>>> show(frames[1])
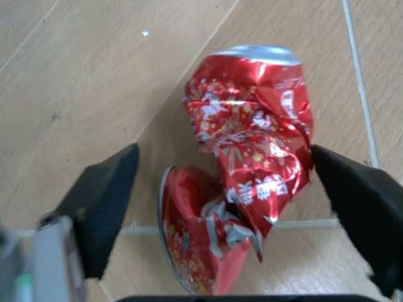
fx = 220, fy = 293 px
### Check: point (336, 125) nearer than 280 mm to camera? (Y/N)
Y

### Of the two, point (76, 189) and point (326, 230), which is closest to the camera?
point (76, 189)

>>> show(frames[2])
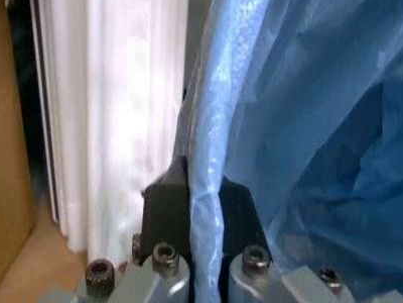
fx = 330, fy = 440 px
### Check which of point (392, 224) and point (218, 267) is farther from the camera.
point (392, 224)

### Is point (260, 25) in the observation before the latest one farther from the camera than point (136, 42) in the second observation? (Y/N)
N

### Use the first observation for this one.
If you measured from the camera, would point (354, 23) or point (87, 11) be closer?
point (354, 23)

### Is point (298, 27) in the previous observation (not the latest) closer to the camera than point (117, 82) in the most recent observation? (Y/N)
Y

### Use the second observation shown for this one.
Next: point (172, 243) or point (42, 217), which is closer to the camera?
point (172, 243)

